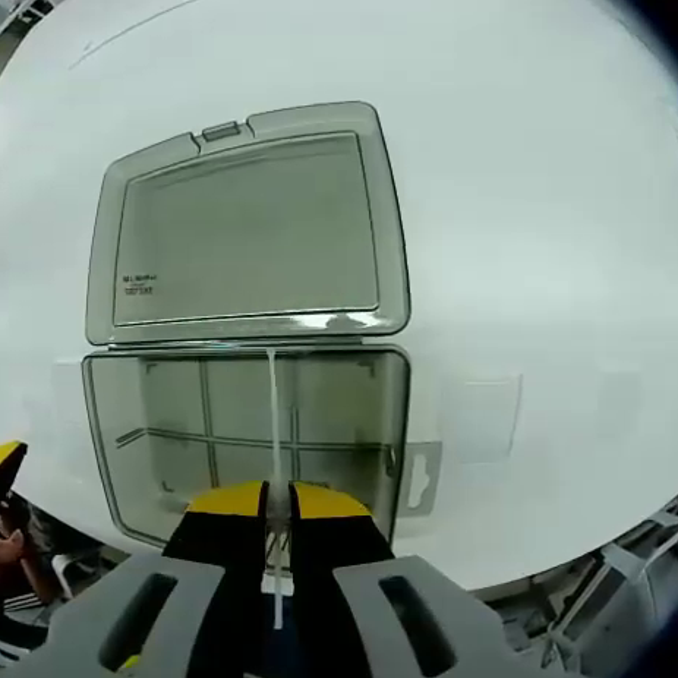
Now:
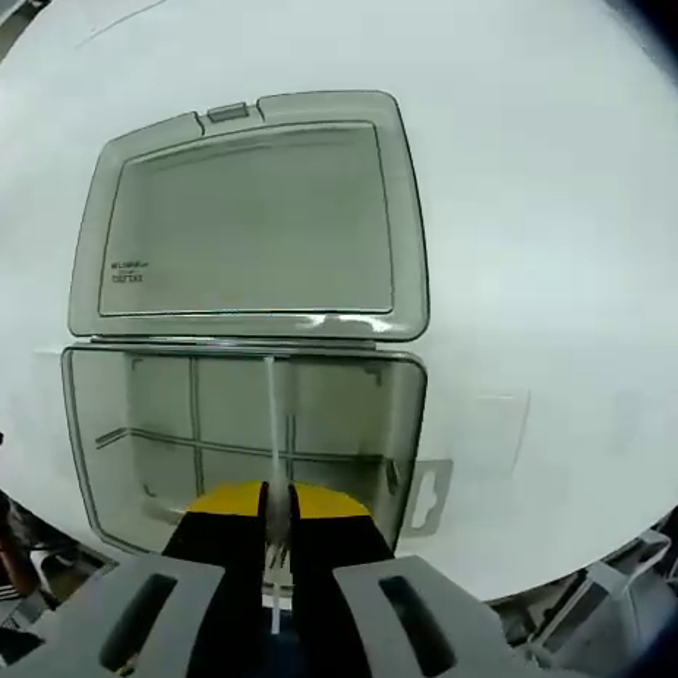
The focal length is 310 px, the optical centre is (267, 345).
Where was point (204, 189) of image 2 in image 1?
[203, 204]
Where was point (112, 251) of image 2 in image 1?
[122, 265]
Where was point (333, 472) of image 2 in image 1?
[335, 460]
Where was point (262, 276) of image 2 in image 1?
[261, 282]
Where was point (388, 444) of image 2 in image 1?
[384, 431]
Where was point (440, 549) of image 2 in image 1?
[437, 534]
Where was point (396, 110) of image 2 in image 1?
[375, 119]
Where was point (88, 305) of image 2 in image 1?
[104, 316]
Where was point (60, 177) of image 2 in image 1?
[67, 197]
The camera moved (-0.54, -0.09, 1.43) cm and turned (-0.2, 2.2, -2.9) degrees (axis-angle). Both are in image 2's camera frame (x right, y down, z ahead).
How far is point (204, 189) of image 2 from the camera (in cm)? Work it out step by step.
In image 1: (203, 204)
Lens distortion: too large to triangulate
Estimated depth ≈ 14.9 cm
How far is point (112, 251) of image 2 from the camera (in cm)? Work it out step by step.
In image 1: (122, 265)
Lens distortion: too large to triangulate
Estimated depth ≈ 14.7 cm
